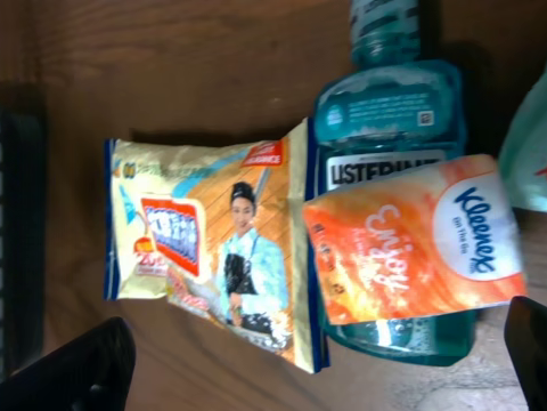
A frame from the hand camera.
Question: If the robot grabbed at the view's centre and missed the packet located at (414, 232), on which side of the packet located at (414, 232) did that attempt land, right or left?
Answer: left

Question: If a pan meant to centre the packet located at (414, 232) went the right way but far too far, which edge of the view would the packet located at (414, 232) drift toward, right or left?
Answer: left

